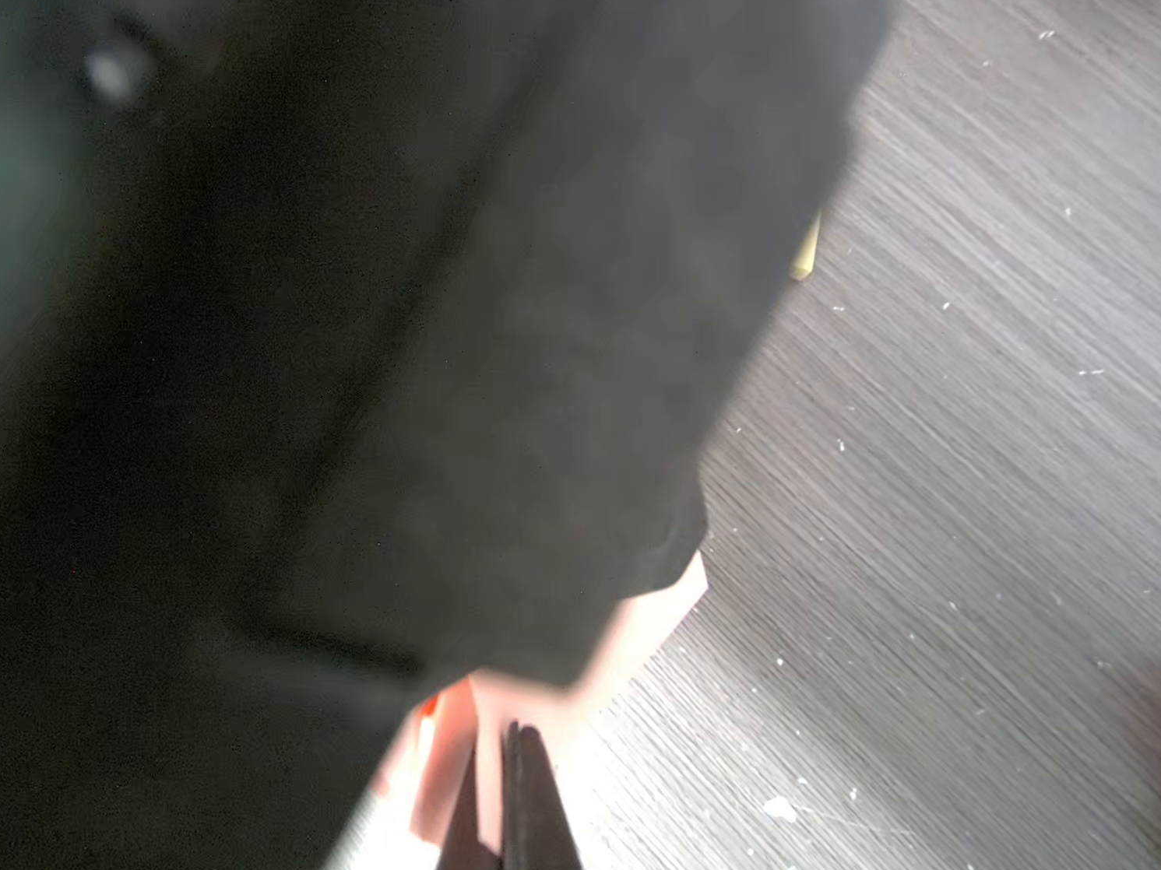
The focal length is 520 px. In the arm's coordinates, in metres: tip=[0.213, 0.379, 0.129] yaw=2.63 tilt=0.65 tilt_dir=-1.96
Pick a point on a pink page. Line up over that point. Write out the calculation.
Pink page: pixel (490, 751)
Where the gripper would land: (543, 647)
Error right in the picture ≈ -0.003 m
Error up in the picture ≈ 0.005 m, after correcting for the viewing angle (in raw pixels, the point is below the landing spot)
Picture right, in the arm's axes = (cos(yaw), sin(yaw)) = (cos(2.63), sin(2.63)) = (-0.872, 0.490)
Picture up, in the arm's axes = (-sin(yaw), cos(yaw)) = (-0.490, -0.872)
Move = error right × picture right + error up × picture up = -0.003 × (-0.872, 0.490) + 0.005 × (-0.490, -0.872) = (0.000, -0.006) m
Goal = tip + move = (0.213, 0.379) + (0.000, -0.006) = (0.213, 0.373) m
Distance to move = √(0.000² + (-0.006)²) = 0.006 m
Lined up before the move (within 0.02 m)? 0.006 < 0.02, so yes
